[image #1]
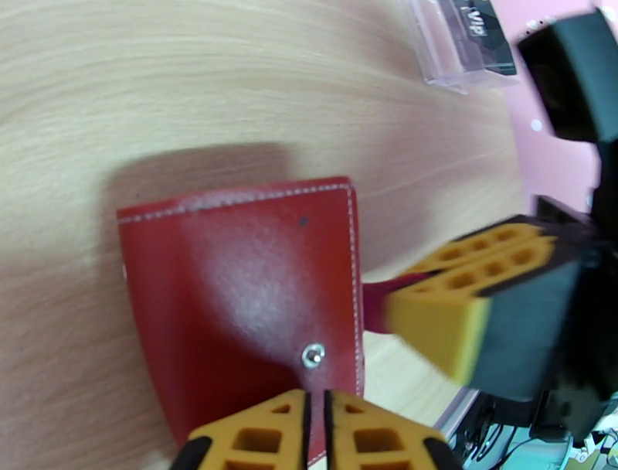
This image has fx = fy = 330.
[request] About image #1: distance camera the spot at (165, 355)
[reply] About 0.072 metres
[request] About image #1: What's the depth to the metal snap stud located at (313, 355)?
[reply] About 0.097 metres
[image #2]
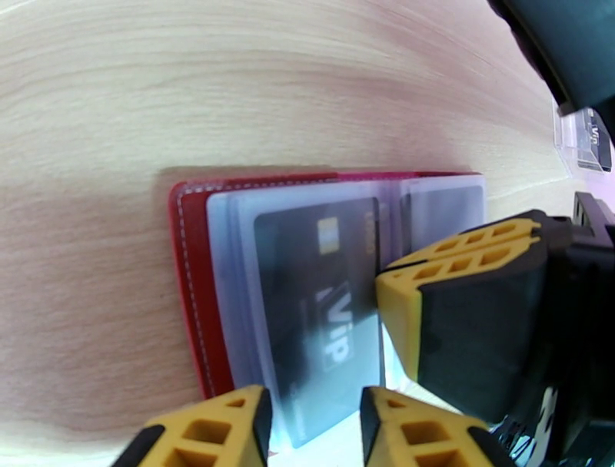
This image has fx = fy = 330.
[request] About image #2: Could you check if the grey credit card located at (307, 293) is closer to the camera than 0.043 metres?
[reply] No
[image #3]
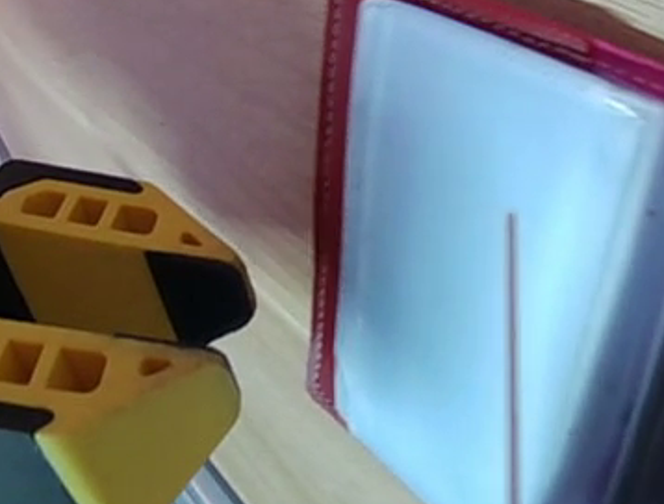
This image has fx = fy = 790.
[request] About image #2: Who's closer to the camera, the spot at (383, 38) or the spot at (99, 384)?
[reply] The spot at (99, 384)
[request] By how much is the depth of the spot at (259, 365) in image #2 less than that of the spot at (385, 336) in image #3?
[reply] 0.056 metres
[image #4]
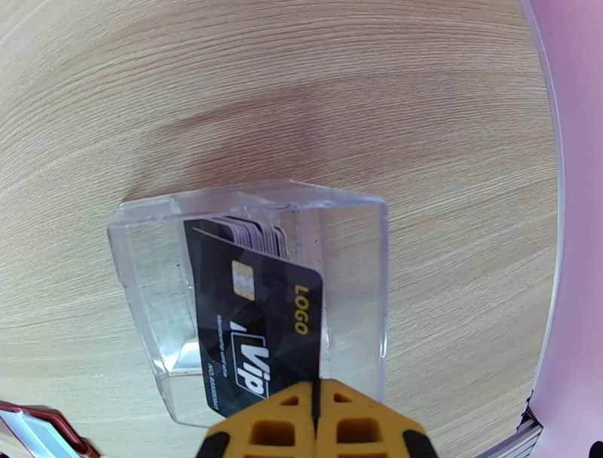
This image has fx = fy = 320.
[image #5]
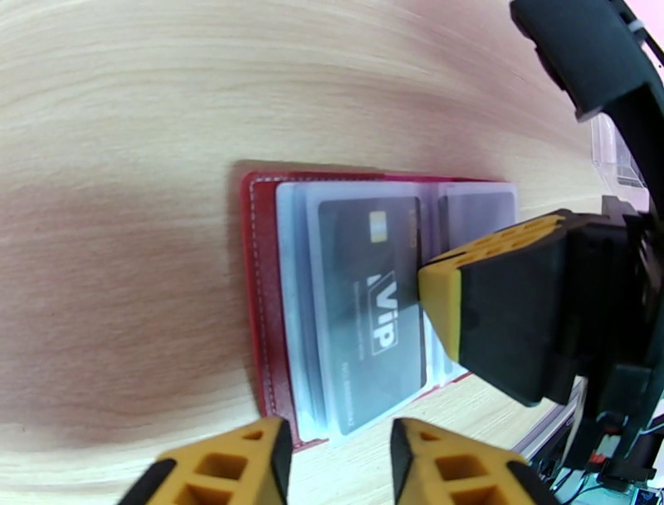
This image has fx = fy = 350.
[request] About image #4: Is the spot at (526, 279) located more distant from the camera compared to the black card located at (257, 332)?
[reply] Yes
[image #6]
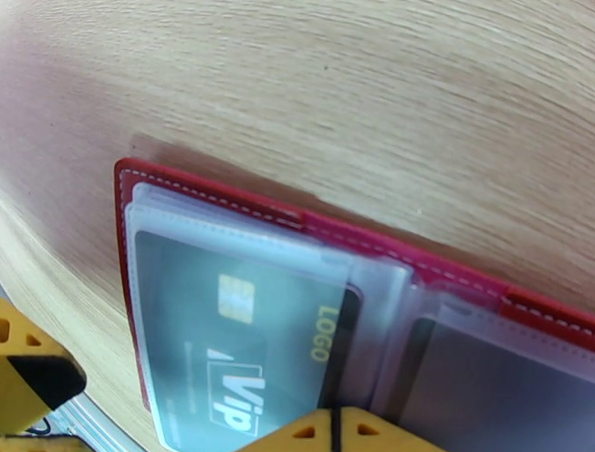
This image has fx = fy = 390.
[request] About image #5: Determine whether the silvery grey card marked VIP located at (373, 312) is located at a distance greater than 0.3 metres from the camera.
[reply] No
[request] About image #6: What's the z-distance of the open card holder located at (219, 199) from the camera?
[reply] About 0.086 metres
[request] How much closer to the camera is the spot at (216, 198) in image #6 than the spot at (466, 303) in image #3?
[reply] 0.041 metres
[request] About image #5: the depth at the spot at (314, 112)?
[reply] About 0.121 metres
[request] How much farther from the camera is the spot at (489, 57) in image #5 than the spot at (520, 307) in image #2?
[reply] 0.111 metres
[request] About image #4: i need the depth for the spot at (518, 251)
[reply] About 0.185 metres
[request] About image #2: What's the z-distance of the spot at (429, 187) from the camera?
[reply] About 0.128 metres
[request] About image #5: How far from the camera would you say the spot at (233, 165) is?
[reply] About 0.109 metres
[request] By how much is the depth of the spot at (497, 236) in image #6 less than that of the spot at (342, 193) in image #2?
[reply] 0.044 metres
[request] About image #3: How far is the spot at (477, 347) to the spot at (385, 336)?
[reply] About 0.027 metres
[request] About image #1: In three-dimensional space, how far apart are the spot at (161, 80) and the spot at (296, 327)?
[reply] About 0.089 metres
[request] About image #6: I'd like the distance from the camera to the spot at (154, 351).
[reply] About 0.104 metres
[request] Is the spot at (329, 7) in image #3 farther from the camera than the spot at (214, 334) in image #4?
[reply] Yes
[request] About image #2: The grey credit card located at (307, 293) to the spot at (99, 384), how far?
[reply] About 0.076 metres
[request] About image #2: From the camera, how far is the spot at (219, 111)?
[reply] About 0.092 metres
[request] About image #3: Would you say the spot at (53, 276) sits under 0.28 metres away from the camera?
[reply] Yes
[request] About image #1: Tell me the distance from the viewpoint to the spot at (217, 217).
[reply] About 0.077 metres
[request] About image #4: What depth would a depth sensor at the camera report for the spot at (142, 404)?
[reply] About 0.173 metres
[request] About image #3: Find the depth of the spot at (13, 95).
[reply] About 0.461 metres
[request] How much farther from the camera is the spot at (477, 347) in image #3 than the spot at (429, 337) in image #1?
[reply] 0.027 metres
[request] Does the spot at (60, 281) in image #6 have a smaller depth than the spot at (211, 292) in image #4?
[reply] No
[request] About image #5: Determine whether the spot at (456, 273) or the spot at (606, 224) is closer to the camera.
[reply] The spot at (606, 224)
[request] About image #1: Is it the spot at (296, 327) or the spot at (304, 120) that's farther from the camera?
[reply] The spot at (304, 120)
